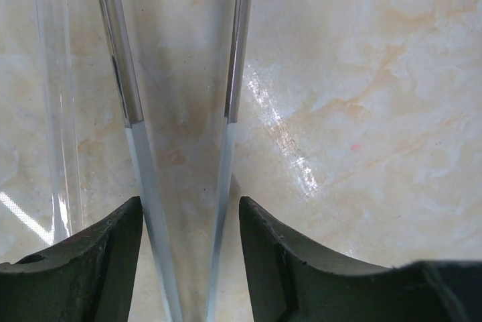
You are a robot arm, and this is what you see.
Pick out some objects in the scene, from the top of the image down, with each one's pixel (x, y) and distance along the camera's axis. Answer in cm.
- clear plastic strip: [52, 15]; 13.5 cm
- silver gray strip: [114, 20]; 13.6 cm
- silver gray strip: [239, 33]; 13.7 cm

